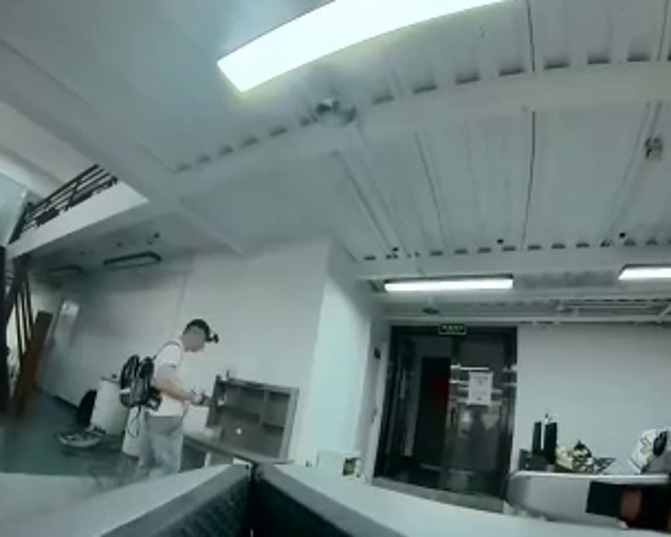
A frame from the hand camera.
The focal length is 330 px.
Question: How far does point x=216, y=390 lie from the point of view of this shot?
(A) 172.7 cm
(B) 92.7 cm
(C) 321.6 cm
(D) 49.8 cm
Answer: C

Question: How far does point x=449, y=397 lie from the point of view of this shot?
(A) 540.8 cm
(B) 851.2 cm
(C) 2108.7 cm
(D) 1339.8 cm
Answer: A

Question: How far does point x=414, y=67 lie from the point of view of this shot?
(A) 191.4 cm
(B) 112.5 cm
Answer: A

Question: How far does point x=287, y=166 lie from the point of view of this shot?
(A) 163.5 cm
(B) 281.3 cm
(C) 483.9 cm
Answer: B

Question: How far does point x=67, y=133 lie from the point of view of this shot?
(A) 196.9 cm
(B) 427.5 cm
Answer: A

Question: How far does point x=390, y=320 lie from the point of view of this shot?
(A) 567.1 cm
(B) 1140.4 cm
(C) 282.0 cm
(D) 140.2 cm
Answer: A

